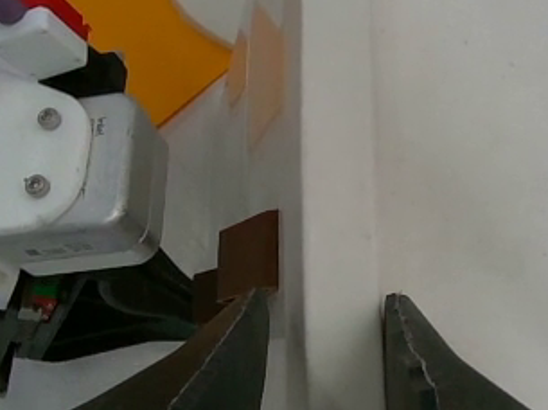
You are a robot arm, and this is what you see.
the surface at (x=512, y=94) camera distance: 20.9 cm
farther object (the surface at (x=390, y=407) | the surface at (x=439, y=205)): the surface at (x=439, y=205)
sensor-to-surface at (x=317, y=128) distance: 14.7 cm
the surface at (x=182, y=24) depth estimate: 41.1 cm
